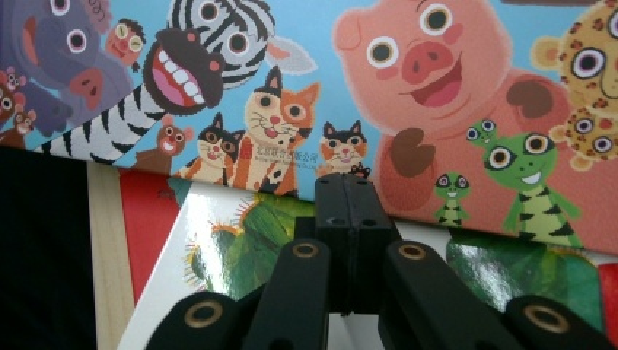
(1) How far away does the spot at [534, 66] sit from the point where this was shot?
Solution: About 9.2 centimetres
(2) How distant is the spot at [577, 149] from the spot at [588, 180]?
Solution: About 1.0 centimetres
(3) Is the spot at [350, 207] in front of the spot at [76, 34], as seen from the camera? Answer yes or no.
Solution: Yes
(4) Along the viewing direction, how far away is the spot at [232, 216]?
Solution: About 11.9 centimetres
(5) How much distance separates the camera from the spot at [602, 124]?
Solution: About 9.1 centimetres
